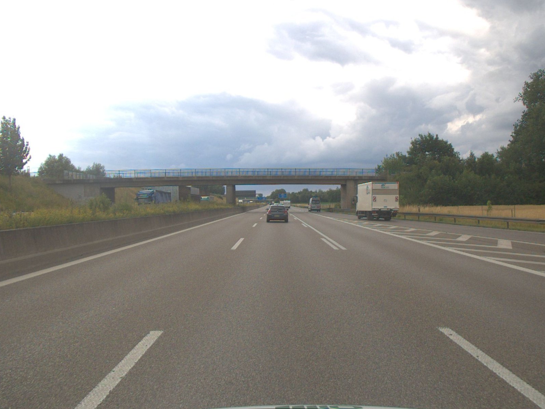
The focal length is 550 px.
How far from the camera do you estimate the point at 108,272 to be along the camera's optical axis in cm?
1245

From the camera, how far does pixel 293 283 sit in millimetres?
10527

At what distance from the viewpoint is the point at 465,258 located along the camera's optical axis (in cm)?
1558

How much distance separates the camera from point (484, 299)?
28.6 ft

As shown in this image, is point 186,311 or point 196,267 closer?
point 186,311

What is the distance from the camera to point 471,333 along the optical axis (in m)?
6.50

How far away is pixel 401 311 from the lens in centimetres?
786

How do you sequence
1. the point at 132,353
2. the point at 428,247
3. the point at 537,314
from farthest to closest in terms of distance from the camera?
the point at 428,247 > the point at 537,314 > the point at 132,353

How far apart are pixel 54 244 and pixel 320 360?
35.8 ft

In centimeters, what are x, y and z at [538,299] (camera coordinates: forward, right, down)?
(880, 432, 146)

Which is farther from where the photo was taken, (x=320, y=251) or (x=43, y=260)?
(x=320, y=251)

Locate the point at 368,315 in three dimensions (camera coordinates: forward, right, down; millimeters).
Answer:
(7565, 1323, 1466)

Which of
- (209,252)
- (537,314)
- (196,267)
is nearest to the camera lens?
(537,314)

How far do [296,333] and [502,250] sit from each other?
13.7 meters

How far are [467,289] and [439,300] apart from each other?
1448 millimetres

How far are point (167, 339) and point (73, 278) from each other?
230 inches

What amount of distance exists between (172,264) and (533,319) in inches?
357

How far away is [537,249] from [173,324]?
15.4 m

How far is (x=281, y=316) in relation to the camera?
7528 millimetres

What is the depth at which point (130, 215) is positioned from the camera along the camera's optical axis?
24.2 m

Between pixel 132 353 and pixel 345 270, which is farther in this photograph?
pixel 345 270

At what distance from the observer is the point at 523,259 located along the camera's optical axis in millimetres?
15272

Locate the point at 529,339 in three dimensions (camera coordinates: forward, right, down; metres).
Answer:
(6.22, 2.95, 1.47)
